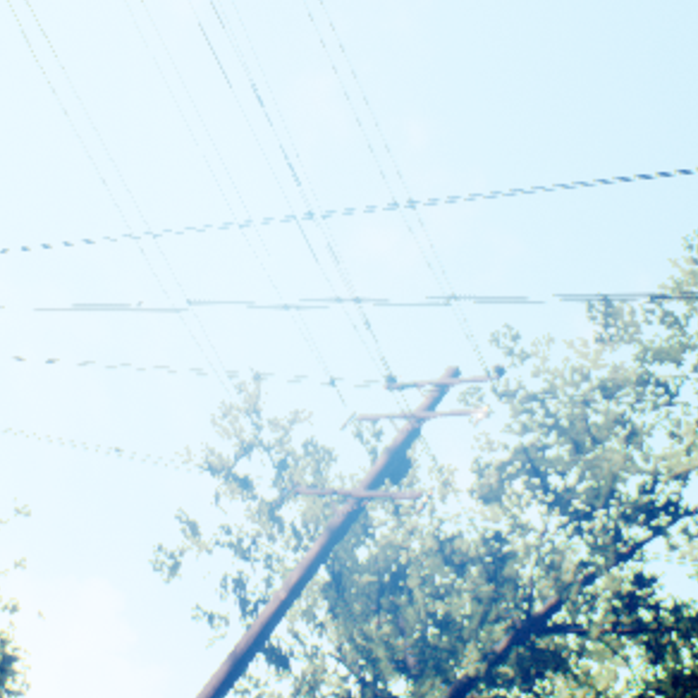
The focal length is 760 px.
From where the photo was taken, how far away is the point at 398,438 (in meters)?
11.3

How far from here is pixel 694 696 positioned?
19160 millimetres

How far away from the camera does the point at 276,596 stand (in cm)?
930

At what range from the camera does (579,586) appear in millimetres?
18072

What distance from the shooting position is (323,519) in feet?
87.0

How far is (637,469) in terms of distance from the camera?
45.3 ft

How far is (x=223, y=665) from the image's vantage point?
8645 mm
